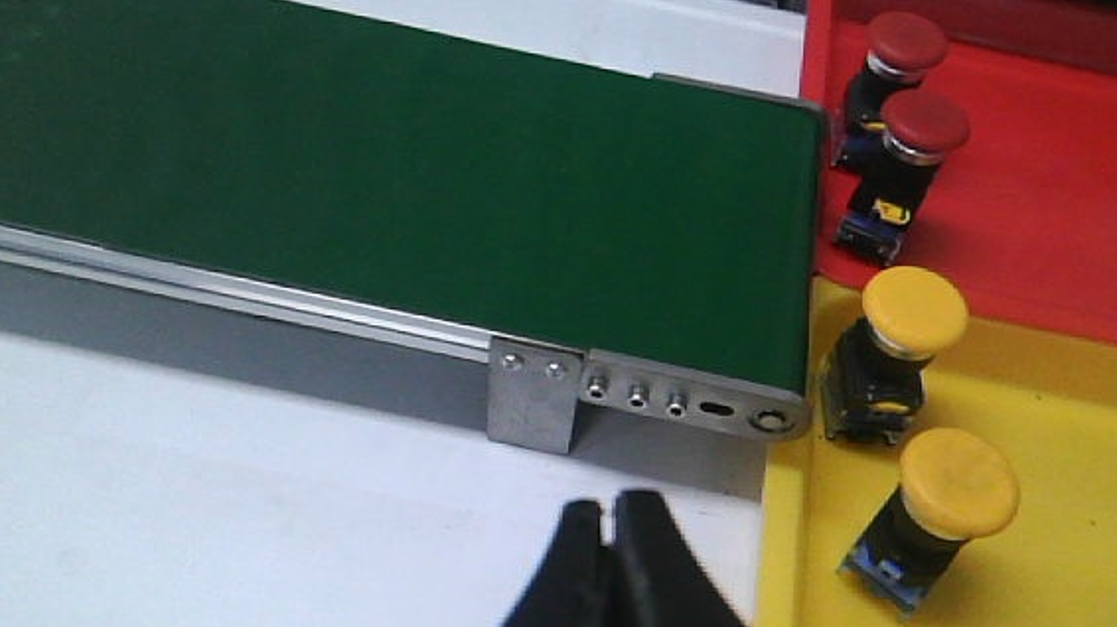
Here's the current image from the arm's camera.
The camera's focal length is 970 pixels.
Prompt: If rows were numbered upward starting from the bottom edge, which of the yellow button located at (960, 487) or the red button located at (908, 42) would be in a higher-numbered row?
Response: the red button

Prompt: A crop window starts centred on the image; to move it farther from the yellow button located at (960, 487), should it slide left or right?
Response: left

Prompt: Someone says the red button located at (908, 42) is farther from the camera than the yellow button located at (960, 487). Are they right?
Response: yes

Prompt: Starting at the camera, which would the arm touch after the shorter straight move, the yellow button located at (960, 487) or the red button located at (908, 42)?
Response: the yellow button

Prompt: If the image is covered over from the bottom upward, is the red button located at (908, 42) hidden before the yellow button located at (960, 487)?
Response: no

